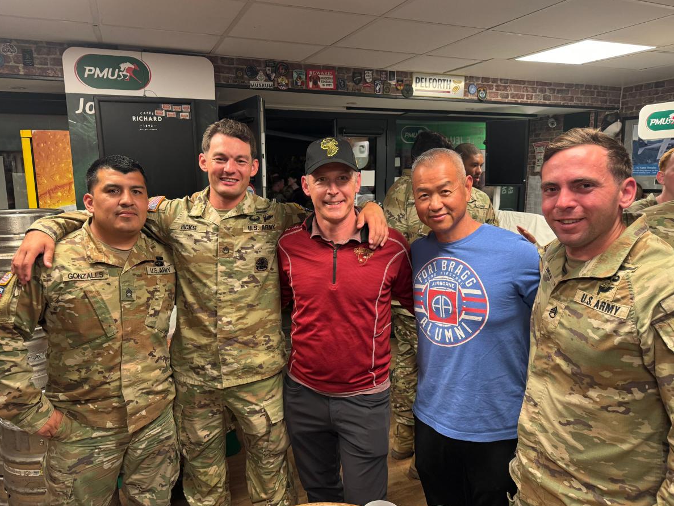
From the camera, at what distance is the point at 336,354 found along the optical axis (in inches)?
71.0

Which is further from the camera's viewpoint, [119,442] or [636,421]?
[119,442]

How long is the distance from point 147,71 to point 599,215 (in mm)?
4066

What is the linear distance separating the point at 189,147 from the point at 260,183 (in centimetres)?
77

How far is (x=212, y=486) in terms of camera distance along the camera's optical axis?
209 centimetres

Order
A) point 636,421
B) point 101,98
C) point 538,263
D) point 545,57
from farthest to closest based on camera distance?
point 545,57, point 101,98, point 538,263, point 636,421

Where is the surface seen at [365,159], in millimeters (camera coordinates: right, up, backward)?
(424, 1365, -6350)

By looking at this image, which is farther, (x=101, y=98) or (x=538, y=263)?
(x=101, y=98)

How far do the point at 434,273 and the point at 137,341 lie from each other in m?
1.28

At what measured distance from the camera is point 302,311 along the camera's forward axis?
1.87 meters

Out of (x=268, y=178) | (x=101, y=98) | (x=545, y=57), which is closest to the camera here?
(x=101, y=98)

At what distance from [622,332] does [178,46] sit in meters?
4.17

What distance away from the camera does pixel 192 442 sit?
6.71ft

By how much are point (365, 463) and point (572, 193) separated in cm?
134

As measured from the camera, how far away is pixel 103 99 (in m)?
3.90

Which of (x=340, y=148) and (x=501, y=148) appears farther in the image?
(x=501, y=148)

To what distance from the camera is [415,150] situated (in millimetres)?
3385

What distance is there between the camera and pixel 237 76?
4.54m

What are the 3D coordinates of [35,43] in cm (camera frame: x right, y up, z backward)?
(-264, 183, -381)

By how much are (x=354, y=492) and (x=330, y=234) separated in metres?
1.10

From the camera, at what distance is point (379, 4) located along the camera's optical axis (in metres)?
3.07

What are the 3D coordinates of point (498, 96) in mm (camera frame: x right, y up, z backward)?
(2211, 2145, -5962)

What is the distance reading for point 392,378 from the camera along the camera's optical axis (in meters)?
3.23
